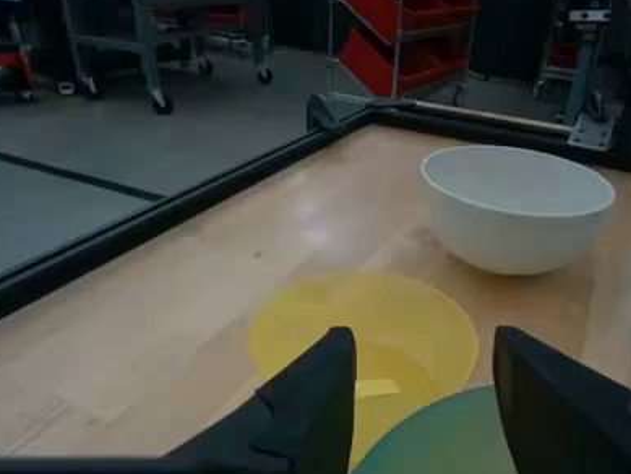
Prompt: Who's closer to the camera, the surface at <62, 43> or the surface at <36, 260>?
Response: The surface at <36, 260>.

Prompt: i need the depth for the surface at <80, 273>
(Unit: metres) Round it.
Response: 0.4 m.

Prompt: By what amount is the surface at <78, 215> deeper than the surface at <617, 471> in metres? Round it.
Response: 2.1 m.

